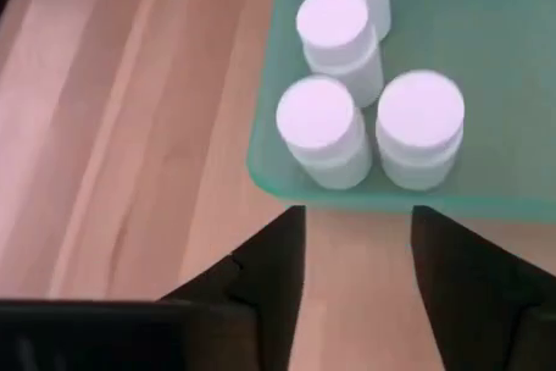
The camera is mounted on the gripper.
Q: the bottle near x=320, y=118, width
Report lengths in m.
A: 0.036 metres.
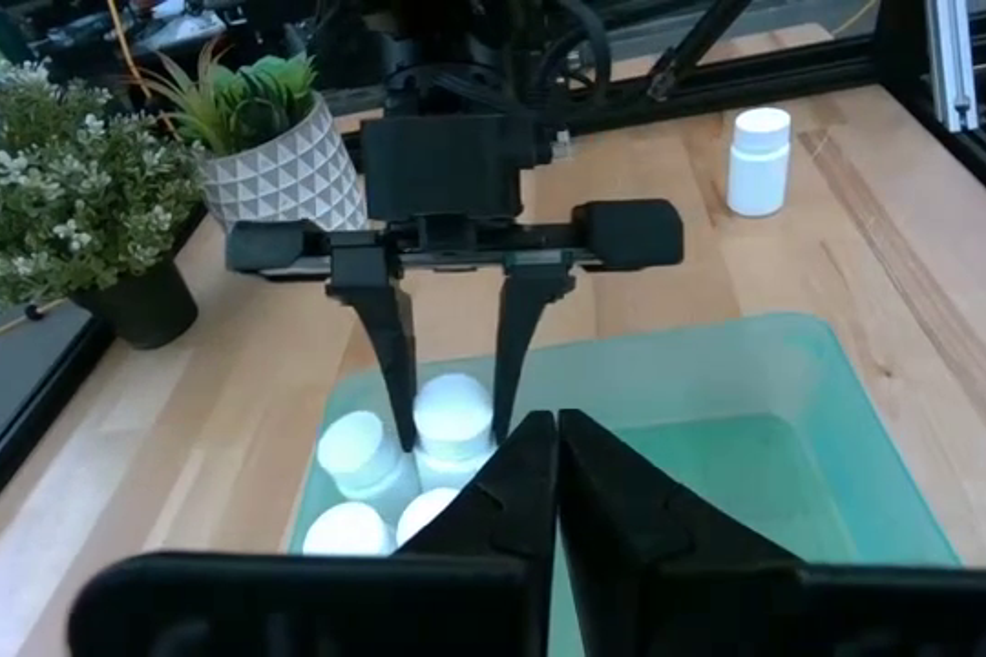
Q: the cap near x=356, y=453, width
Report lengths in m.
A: 0.032 metres.
